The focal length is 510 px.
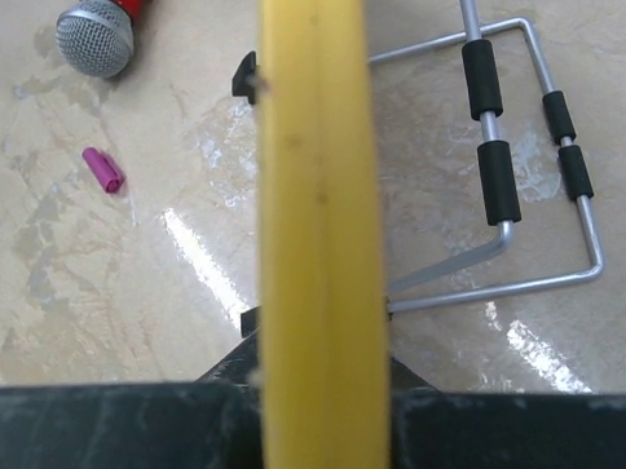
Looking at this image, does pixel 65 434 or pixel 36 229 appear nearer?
pixel 65 434

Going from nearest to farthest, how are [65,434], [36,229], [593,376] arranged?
1. [65,434]
2. [593,376]
3. [36,229]

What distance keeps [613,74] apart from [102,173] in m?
0.31

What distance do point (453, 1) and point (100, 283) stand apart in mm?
279

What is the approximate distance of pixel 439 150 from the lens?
27.4cm

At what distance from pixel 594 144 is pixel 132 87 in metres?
0.30

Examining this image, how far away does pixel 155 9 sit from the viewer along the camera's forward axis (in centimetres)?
39.3

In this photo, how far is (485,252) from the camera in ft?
0.53

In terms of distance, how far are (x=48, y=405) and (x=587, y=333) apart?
236mm

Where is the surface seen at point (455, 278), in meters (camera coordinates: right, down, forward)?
(0.070, 0.022, 0.249)

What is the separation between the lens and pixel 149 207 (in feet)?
1.09

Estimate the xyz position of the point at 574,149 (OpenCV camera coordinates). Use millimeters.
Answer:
(126, -41, 240)

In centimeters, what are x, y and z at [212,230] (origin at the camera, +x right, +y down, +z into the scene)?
(-6.0, -0.2, 30.8)

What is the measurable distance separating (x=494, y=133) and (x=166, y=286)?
0.22m

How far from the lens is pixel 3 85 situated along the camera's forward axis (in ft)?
1.41

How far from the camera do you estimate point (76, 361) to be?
31.2 cm

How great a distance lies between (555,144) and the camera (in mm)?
253

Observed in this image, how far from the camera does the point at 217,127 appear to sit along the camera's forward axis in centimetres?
33.3

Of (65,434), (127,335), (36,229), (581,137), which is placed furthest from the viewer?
(36,229)

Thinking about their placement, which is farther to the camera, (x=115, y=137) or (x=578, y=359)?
(x=115, y=137)

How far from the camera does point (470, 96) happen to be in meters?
0.17

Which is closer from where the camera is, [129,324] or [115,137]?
[129,324]

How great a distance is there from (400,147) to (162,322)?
170 millimetres
